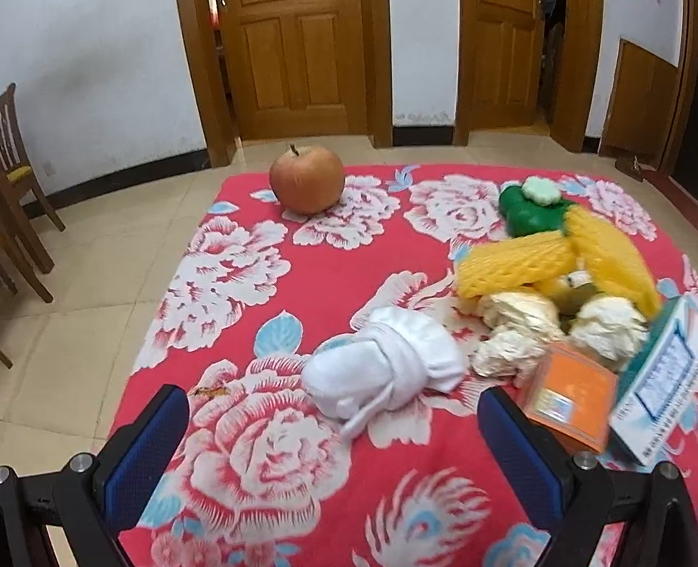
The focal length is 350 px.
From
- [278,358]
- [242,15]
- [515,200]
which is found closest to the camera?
[278,358]

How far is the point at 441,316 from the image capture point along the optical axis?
22.8 cm

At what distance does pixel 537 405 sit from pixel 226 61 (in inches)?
83.95

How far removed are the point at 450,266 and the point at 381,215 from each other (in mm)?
89

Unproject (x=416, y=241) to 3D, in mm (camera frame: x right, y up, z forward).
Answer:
(57, 35, 289)

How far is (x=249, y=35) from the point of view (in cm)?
149.7

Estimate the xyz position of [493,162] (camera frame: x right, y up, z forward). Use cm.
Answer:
(77.5, 64.3, 165.1)

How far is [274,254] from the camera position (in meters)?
0.287

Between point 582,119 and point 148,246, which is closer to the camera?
point 148,246

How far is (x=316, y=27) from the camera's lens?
1.470m

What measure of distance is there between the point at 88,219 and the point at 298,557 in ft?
6.683

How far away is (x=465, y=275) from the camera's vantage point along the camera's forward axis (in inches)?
7.83

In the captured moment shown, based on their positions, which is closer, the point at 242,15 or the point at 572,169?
the point at 242,15

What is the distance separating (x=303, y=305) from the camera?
0.795 ft

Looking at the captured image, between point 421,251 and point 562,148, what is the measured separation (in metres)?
2.257

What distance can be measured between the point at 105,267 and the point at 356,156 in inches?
51.44

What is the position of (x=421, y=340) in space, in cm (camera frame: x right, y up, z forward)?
(3.8, -3.0, 17.8)

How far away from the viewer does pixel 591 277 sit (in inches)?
5.87

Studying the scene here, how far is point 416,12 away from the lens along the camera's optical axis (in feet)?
4.113

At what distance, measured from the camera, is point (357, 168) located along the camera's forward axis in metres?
0.399

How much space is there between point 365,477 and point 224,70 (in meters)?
2.166

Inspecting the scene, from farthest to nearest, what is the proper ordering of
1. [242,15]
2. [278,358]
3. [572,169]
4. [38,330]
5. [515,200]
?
1. [572,169]
2. [242,15]
3. [38,330]
4. [515,200]
5. [278,358]

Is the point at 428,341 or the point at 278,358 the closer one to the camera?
the point at 428,341
